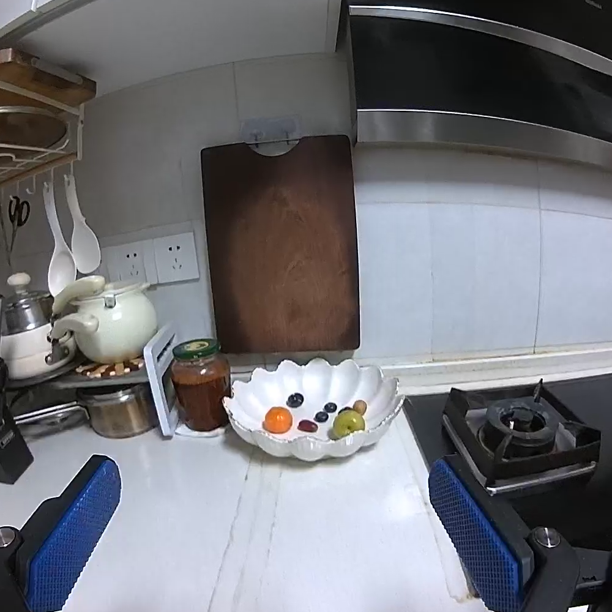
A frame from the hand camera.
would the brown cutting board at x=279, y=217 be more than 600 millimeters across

No.

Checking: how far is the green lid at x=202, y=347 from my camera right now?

620 millimeters.

